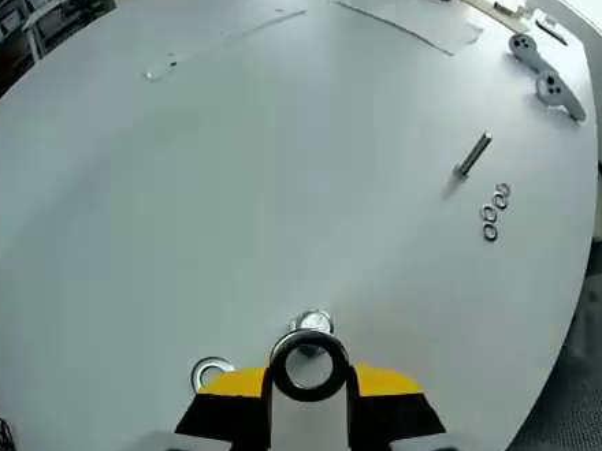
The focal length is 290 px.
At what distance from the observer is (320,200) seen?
0.242 m

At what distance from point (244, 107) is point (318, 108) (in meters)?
0.080

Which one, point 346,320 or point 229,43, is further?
point 229,43

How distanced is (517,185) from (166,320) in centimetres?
37.2

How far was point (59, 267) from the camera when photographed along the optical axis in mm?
214

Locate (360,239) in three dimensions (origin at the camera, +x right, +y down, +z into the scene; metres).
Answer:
(0.047, 0.011, 0.227)

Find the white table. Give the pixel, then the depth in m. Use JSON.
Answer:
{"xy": [231, 182], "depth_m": 0.250}

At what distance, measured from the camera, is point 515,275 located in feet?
0.696

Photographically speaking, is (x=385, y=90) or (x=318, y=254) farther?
(x=385, y=90)

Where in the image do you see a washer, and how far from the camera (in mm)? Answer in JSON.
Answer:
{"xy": [307, 364], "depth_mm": 187}

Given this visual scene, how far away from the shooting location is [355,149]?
0.873 feet

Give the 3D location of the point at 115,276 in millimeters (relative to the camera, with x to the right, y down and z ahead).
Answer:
(-162, 43, 212)

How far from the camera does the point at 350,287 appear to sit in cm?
21.1

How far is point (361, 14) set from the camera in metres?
0.416

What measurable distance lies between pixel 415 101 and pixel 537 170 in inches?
7.05

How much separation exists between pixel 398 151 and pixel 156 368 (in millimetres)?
288

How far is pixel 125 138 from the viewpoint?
281 mm

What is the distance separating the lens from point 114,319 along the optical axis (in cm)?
19.7

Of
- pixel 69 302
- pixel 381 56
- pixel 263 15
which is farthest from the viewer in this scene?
pixel 263 15
